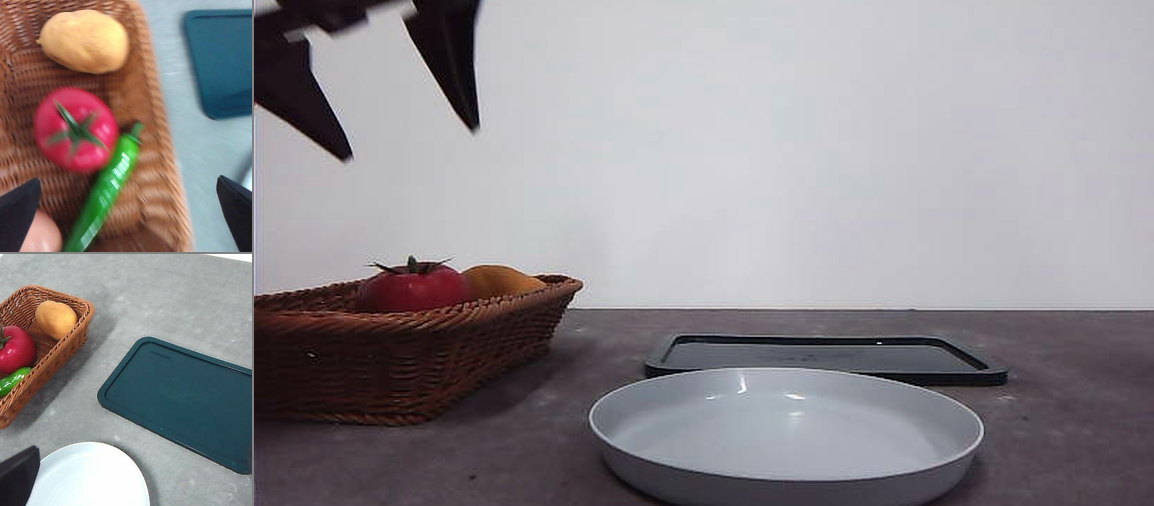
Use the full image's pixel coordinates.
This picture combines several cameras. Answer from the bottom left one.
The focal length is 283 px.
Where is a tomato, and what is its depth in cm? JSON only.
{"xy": [10, 348], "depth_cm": 48.1}
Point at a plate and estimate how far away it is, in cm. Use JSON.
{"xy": [89, 494], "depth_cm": 38.1}
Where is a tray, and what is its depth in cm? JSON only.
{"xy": [192, 400], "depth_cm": 44.3}
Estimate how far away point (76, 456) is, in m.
0.411
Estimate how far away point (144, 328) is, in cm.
55.7
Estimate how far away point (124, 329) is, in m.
0.565
